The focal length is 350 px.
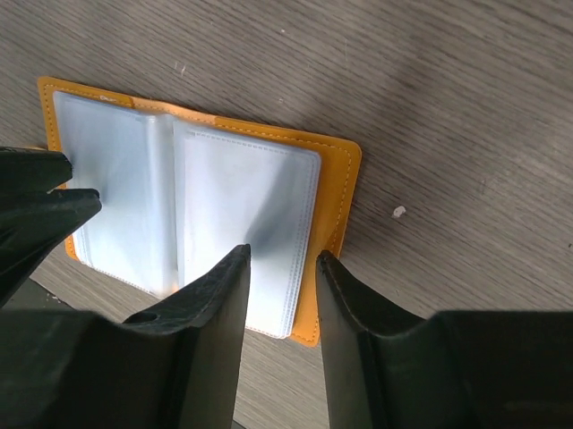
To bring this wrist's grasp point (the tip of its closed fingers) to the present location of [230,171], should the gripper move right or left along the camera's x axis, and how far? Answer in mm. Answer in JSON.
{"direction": "left", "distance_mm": 21}

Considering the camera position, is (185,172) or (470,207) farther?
(185,172)

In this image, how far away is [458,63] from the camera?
107 mm

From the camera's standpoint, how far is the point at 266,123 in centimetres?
13.7

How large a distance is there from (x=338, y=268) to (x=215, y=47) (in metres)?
0.09

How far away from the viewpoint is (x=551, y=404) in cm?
3.0

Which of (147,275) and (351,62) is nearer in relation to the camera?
(351,62)

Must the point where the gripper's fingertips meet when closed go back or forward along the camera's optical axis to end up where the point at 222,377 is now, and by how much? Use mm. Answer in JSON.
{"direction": "back", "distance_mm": 55}

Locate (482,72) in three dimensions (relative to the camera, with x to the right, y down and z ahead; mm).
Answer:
(59, -43, 106)

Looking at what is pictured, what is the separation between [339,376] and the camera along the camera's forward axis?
0.282ft

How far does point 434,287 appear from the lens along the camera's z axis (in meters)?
0.14

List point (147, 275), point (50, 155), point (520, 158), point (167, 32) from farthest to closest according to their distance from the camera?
point (147, 275) → point (50, 155) → point (167, 32) → point (520, 158)

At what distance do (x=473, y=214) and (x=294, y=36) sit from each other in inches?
3.49

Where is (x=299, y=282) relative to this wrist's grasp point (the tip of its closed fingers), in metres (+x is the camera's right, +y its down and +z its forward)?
(0.008, 0.012, 0.006)

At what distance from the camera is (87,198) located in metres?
0.16

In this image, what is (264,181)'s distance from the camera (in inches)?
5.49

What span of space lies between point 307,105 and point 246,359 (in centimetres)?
14.7

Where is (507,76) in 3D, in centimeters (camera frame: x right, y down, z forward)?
(6.6, -4.1, 10.4)

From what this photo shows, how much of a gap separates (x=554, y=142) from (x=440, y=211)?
0.130 ft

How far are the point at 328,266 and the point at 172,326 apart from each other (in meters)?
0.07

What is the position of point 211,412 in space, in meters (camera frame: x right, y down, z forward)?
(-0.018, 0.048, 0.083)

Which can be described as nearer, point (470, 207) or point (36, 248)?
point (470, 207)

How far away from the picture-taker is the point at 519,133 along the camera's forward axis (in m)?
0.11

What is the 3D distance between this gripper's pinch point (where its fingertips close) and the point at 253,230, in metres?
0.02

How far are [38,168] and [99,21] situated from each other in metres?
0.07

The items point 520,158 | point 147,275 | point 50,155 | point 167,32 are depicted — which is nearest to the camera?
point 520,158

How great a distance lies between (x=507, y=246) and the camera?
0.408ft
